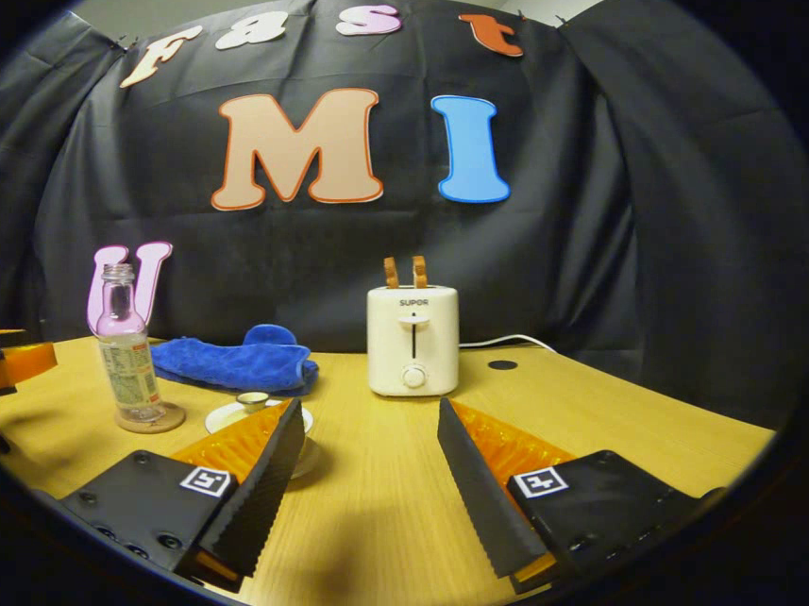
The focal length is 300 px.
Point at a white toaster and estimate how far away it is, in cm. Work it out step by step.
Location: (410, 311)
Opposite edges: (367, 340), (458, 340)
Size in pixels = 458 - 367 = 91 px
Physical size: about 13.0 cm
Distance from the camera = focal length * physical size / size in pixels = 300 * 13.0 / 91 = 42.9 cm
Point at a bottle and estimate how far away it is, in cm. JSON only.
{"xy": [120, 324], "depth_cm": 24.4}
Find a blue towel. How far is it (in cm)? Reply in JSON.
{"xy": [267, 366], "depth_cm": 43.1}
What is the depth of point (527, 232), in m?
0.64
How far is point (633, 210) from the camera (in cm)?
56.3
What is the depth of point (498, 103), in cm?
66.4
